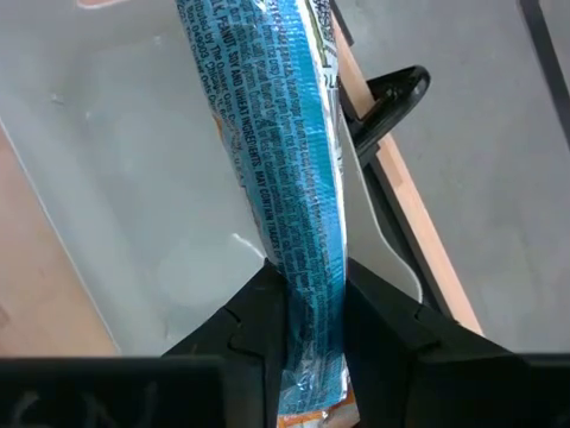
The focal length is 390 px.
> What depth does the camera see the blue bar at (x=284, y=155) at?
7.9 cm.
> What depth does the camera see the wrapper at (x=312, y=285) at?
8.8 cm.
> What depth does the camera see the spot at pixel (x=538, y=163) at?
137.0 cm.
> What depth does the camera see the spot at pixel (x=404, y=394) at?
6.5 cm.
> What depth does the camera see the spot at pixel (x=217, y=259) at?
24.4 cm.
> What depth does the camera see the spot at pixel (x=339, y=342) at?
9.6 cm.
